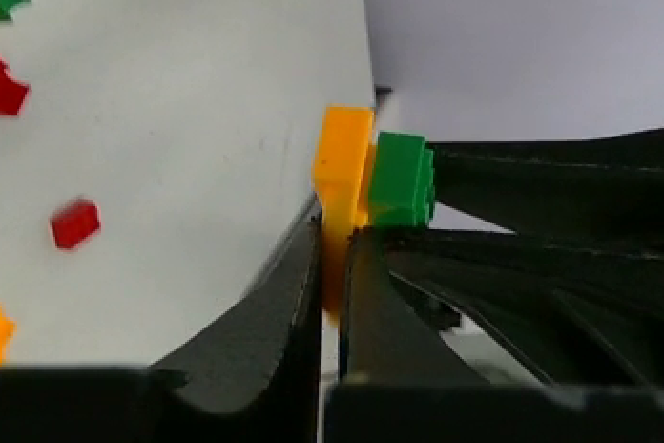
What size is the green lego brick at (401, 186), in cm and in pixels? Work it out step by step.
Real size ≈ 1.8 cm
Opposite edges: (401, 134), (401, 226)
Size in pixels = 226 - 134 = 92 px
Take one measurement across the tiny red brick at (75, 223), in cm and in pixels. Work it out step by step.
Real size ≈ 2.4 cm
Opposite edges: (54, 234), (98, 212)
Size in pixels = √((98 - 54)² + (234 - 212)²) = 49 px
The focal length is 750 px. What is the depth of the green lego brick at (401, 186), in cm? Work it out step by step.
Depth = focal length · real size / size in pixels = 750 · 1.8 / 92 = 14.7 cm
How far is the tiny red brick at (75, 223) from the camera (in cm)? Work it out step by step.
Depth = focal length · real size / size in pixels = 750 · 2.4 / 49 = 36.7 cm
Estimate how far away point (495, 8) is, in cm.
80.2
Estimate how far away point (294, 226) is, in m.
0.640
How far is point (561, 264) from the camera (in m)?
0.150
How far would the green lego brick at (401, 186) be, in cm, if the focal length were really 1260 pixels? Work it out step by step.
Depth = focal length · real size / size in pixels = 1260 · 1.8 / 92 = 24.7 cm
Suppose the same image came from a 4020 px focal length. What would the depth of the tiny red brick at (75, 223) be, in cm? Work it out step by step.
Depth = focal length · real size / size in pixels = 4020 · 2.4 / 49 = 196.9 cm
